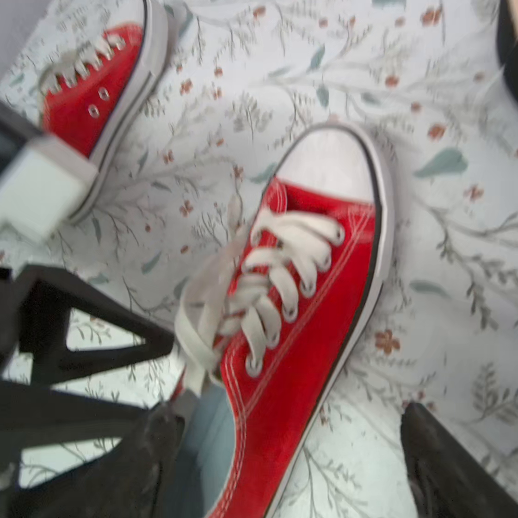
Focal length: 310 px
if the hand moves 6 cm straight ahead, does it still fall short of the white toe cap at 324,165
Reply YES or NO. YES.
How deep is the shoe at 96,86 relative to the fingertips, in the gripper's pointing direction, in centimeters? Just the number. 26.7
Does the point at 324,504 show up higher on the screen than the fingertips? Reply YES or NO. NO.
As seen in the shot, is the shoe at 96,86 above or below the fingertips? Above.
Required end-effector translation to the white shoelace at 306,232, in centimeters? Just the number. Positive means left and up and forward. [-0.8, +1.9, +8.9]
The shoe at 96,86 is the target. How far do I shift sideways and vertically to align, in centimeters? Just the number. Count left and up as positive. [+18.8, +8.2]
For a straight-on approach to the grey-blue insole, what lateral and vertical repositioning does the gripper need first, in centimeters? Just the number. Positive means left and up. [+4.1, -6.1]
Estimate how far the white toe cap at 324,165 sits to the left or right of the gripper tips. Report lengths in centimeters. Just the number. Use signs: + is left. -2.0
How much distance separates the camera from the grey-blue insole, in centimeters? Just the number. 14.2
